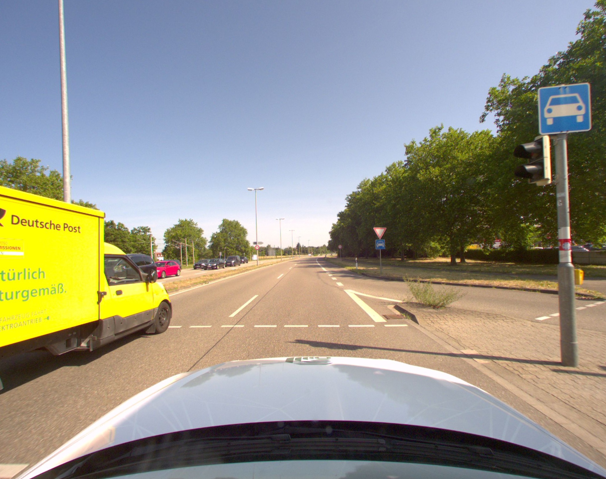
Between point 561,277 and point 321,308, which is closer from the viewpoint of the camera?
point 321,308

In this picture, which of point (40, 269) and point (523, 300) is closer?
point (40, 269)

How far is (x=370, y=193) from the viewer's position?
45.2 m

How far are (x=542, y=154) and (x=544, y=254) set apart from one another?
112ft

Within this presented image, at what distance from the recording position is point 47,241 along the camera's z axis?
10.2 ft

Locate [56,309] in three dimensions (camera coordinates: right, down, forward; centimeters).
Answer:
(-279, 79, 316)

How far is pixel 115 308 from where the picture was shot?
420 centimetres

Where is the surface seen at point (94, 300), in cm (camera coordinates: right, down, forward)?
(-287, 83, 383)

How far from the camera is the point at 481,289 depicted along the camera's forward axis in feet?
34.9

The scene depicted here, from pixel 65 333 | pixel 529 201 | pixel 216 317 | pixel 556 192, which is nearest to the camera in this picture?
pixel 65 333

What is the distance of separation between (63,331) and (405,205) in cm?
3089

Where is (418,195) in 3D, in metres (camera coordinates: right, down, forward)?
(14.26, -5.38, 34.57)

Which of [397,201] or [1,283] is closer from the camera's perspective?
[1,283]

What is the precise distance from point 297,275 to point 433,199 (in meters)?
20.6

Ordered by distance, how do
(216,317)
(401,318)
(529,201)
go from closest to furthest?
(401,318) < (216,317) < (529,201)

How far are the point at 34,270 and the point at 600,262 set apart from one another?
117ft

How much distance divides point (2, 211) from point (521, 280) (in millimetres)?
15930

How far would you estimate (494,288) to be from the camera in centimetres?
1060

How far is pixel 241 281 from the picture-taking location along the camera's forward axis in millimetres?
16822

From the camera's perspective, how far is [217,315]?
7.12 metres

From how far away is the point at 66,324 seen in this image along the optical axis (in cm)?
332

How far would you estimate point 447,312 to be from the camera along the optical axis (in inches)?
253

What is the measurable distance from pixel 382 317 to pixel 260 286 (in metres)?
8.36
